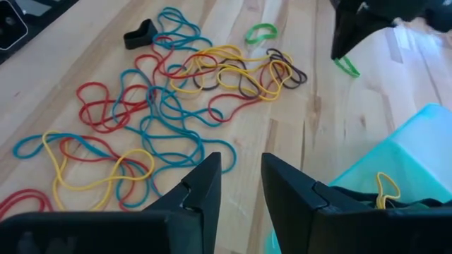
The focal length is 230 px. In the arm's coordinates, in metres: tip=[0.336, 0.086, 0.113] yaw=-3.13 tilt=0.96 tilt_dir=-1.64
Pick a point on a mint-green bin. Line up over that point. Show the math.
Mint-green bin: at (412, 156)
Where the gripper would land: (220, 220)
Gap right in the image ≈ 0.247 m
Gap up in the image ≈ 0.087 m
Image right, in the arm's axes = (cos(yaw), sin(yaw)) = (cos(-3.13), sin(-3.13)) = (-1.000, -0.012)
Image up, in the arm's axes = (-sin(yaw), cos(yaw)) = (0.012, -1.000)
Move = gap right * image right + gap up * image up = 0.247 * (-1.000, -0.012) + 0.087 * (0.012, -1.000) = (-0.246, -0.090) m
Target = tip + move = (0.336, 0.086) + (-0.246, -0.090) = (0.090, -0.004) m
Length of the move = sqrt((-0.246)^2 + (-0.090)^2) = 0.262 m
Lined up already (within 0.02 m)? 0.262 >= 0.02, so no
